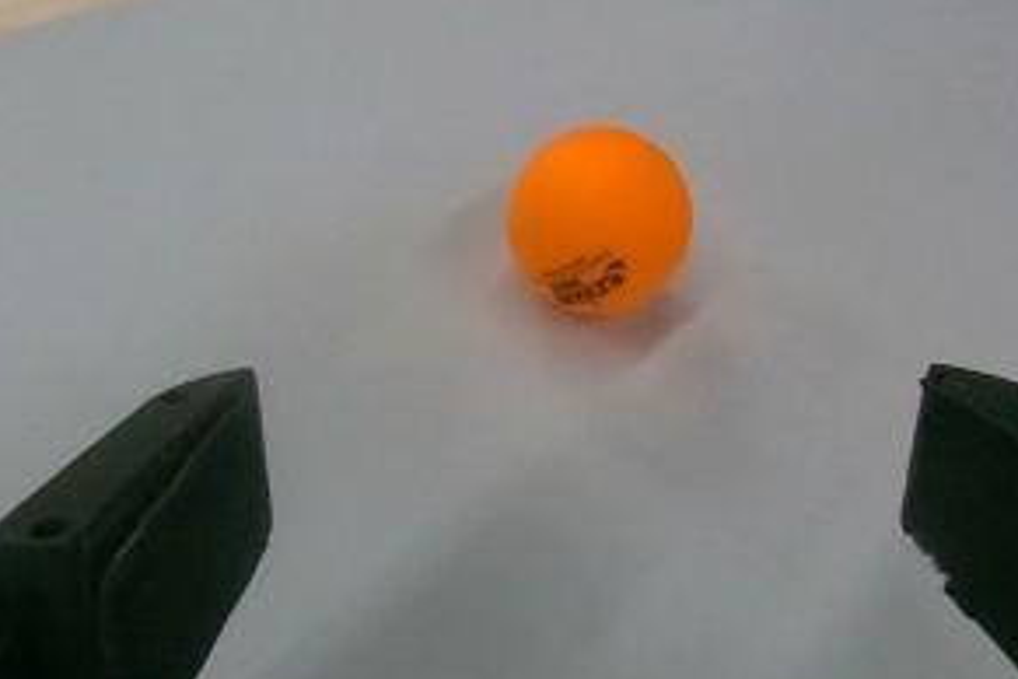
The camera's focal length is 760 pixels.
Planning a pinch grasp on the orange ball at (599, 222): how wide is it? No need to be exact.
Answer:
Best guess: 38mm.
If I'm looking through this camera, how far away is the orange ball at (599, 222)? No need to be exact.
Answer:
Maybe 148mm.
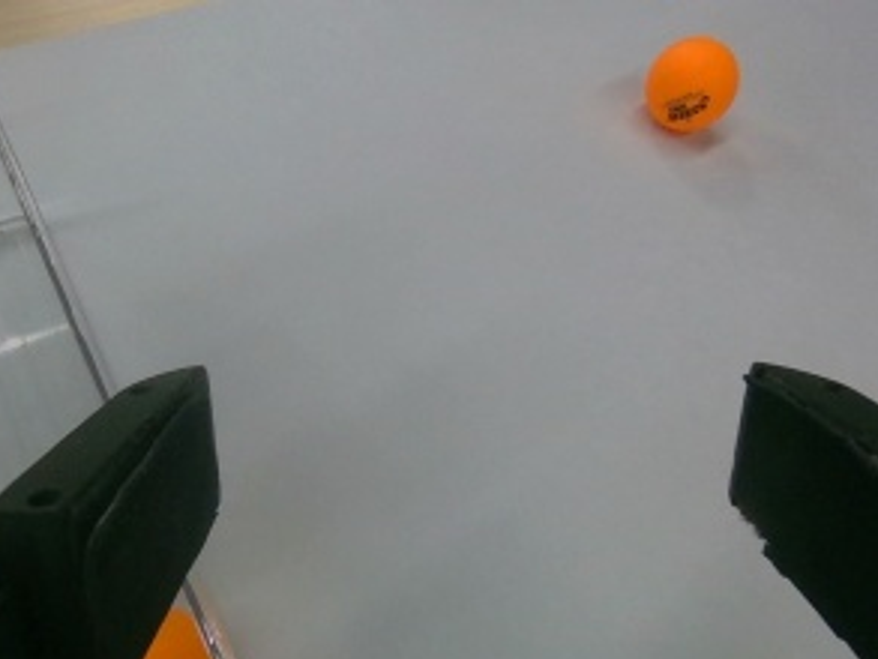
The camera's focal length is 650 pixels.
Planning a pinch grasp on the ball at (690, 85): how wide is it? No need to be exact.
Answer:
Best guess: 39mm.
If I'm looking through this camera, how far away is the ball at (690, 85)? No need to be exact.
Answer:
Maybe 282mm.
